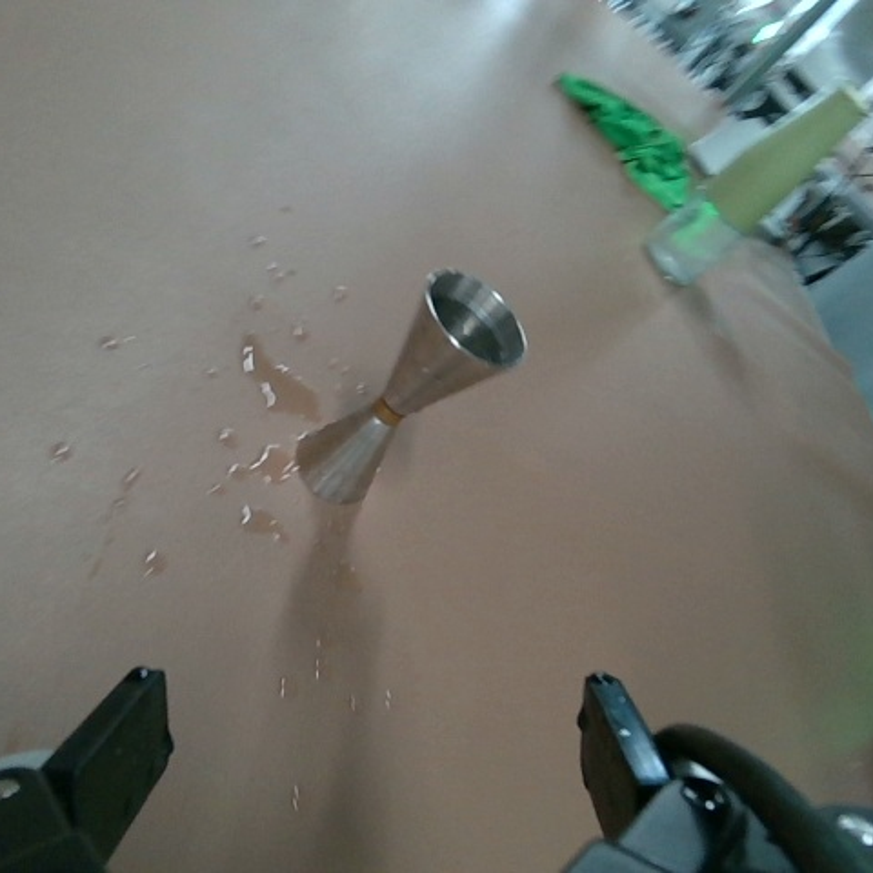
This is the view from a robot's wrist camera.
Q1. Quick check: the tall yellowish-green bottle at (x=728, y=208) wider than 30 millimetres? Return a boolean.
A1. True

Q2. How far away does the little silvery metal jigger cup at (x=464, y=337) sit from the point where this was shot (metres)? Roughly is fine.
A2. I'd say 0.28 metres.

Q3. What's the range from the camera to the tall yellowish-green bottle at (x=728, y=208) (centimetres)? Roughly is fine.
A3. About 73 centimetres.

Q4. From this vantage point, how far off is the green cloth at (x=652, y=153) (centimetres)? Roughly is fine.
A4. The camera is 95 centimetres from the green cloth at (x=652, y=153).

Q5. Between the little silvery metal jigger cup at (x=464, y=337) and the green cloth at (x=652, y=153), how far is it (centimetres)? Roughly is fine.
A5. My estimate is 81 centimetres.

